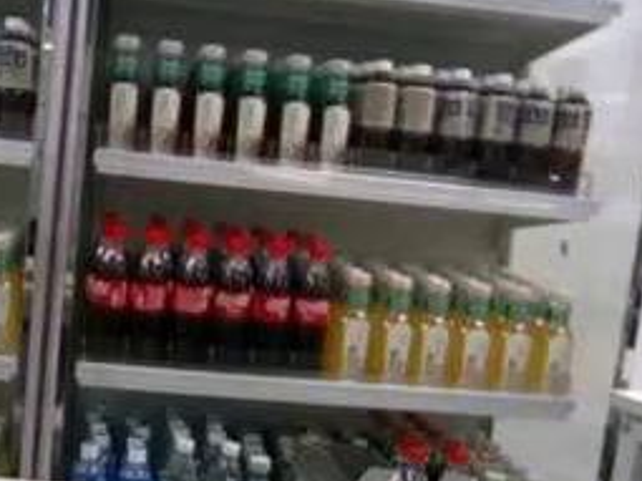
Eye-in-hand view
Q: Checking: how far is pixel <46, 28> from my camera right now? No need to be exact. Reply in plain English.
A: Pixel <46, 28> lies at roughly 1.2 m from the camera.
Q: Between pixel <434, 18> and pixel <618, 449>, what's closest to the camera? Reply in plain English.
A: Between pixel <434, 18> and pixel <618, 449>, the lens is nearest to pixel <618, 449>.
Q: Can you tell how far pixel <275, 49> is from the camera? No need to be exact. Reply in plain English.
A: In camera coordinates, pixel <275, 49> has a depth of 1.7 m.
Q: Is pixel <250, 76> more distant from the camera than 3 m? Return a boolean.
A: false
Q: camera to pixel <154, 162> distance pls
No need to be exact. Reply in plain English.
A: The z-distance from the camera to pixel <154, 162> is 1.3 m.
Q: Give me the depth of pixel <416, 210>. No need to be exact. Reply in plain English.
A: The estimated depth of pixel <416, 210> from the camera is 1.8 m.
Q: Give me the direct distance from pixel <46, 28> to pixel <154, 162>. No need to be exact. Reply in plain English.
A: Straight-line distance, pixel <46, 28> to pixel <154, 162>: 0.3 m.
